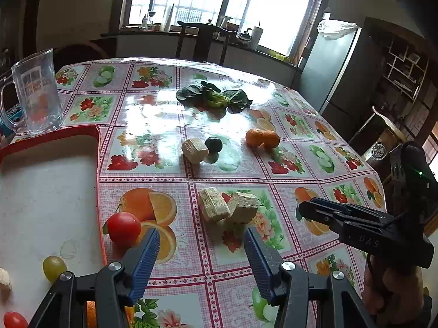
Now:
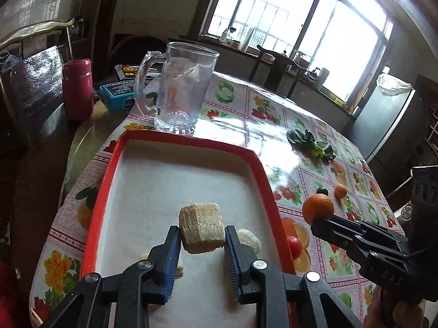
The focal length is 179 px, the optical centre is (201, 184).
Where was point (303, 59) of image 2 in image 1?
[232, 22]
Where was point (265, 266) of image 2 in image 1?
on the gripper
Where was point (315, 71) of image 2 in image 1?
[247, 32]
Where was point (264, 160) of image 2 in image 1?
[129, 129]
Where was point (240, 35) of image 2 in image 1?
[161, 17]
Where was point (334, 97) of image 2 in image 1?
[274, 54]
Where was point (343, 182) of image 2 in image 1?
[267, 127]
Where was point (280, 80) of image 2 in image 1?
[209, 49]
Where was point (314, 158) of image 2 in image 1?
[215, 109]
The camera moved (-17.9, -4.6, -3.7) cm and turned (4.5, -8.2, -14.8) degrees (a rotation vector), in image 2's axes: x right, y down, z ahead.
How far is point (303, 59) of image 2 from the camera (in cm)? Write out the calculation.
Match in image 1: (232, 22)
Lens distortion: too large to triangulate
Depth by eye ≈ 118.4 cm
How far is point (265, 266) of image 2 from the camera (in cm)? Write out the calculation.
Match in image 1: it moves with the camera, so can't triangulate
Depth by eye ≈ 7.7 cm
